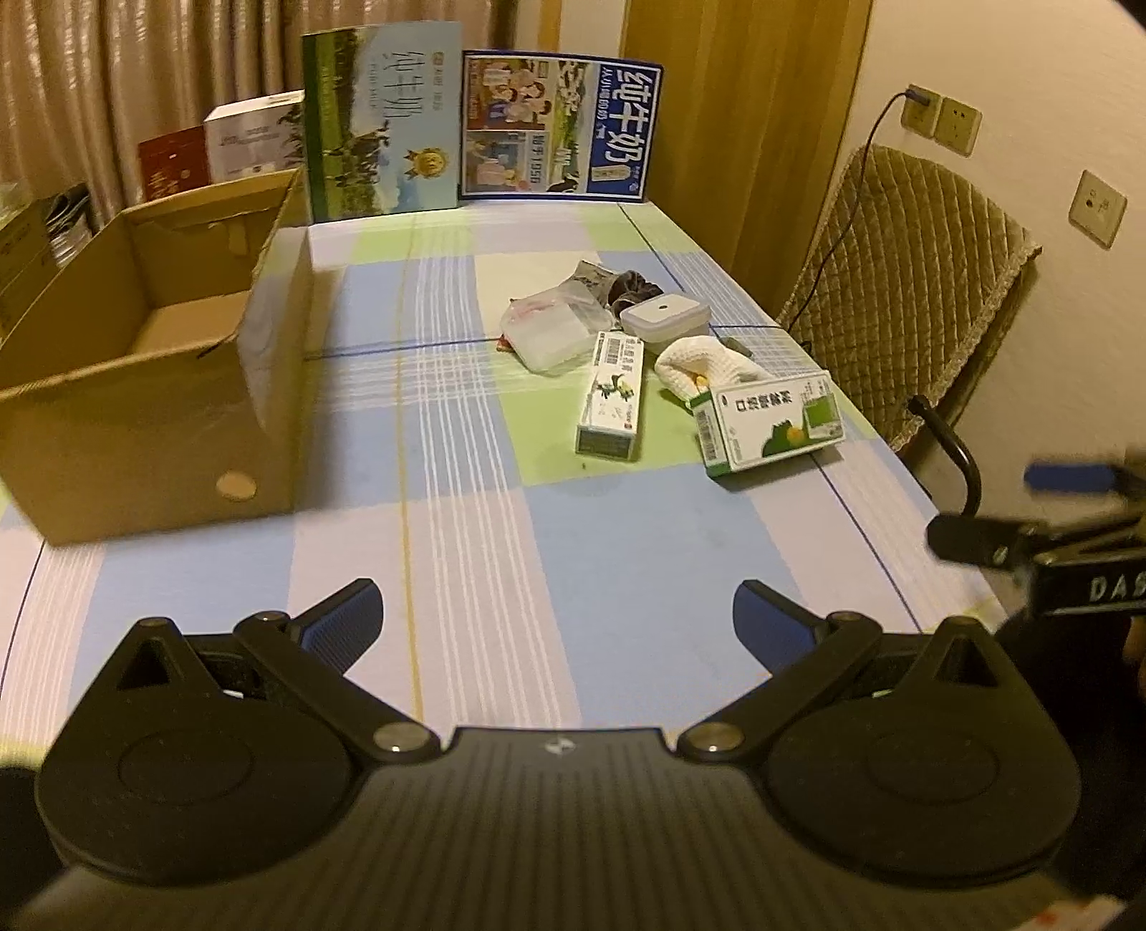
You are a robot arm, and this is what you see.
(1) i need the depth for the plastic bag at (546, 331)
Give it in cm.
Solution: About 45.6 cm.
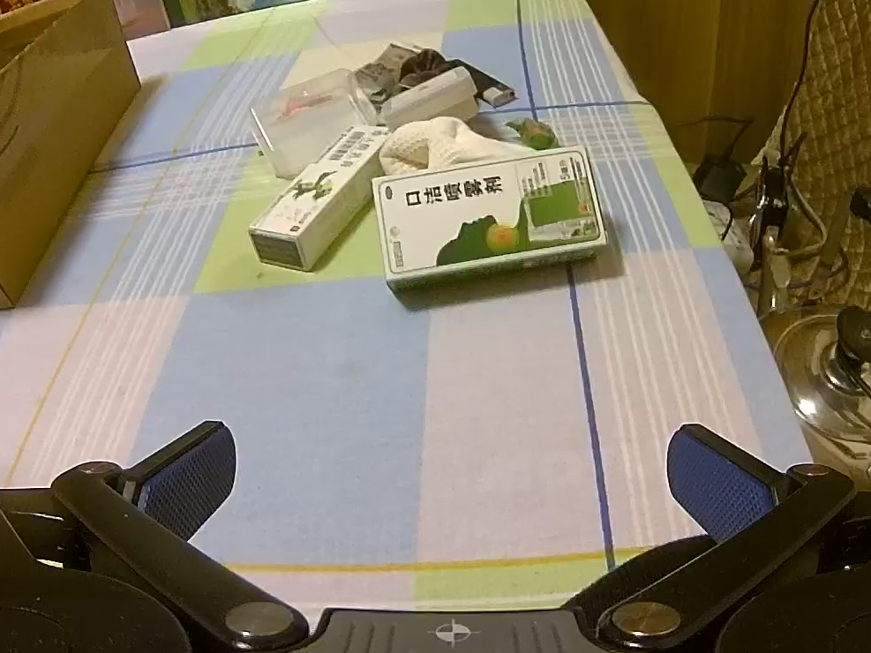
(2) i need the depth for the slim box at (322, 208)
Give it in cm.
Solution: About 38.5 cm.
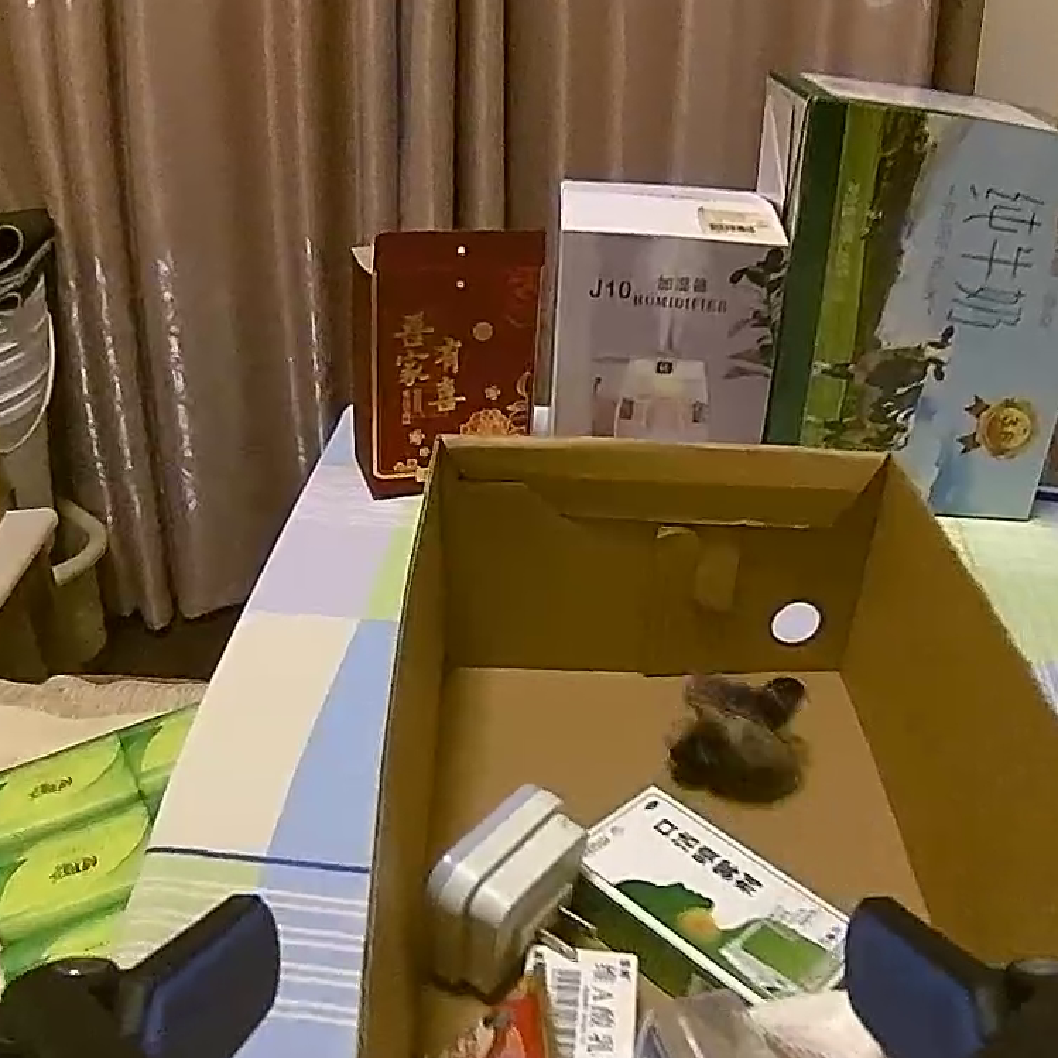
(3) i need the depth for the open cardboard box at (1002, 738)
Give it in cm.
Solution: About 35.9 cm.
